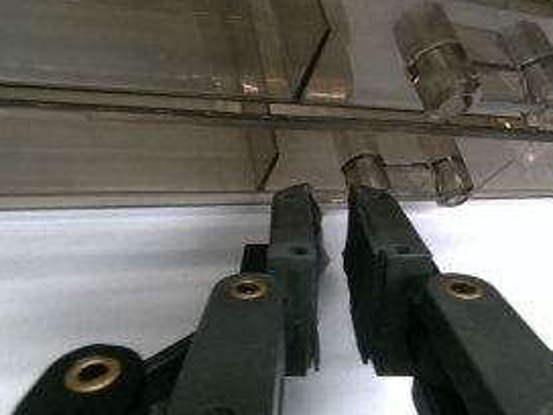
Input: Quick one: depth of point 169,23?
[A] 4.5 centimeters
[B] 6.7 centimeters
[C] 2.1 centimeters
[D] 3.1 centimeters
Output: [B] 6.7 centimeters
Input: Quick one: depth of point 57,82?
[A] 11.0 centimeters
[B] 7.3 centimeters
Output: [B] 7.3 centimeters
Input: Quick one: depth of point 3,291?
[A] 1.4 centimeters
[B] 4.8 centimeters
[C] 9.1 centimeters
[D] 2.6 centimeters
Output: [C] 9.1 centimeters
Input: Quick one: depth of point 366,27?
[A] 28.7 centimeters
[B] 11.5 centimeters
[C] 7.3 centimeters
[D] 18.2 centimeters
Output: [C] 7.3 centimeters
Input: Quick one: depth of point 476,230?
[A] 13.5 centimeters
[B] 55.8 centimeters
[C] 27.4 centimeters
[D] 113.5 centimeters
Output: [A] 13.5 centimeters
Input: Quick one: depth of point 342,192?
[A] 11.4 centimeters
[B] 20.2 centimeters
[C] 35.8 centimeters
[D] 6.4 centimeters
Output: [A] 11.4 centimeters
